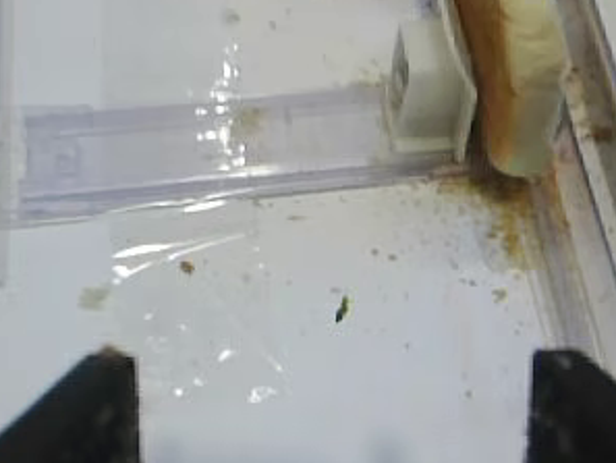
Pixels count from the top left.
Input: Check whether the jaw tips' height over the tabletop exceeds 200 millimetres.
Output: nope
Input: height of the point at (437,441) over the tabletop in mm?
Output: approx. 0 millimetres
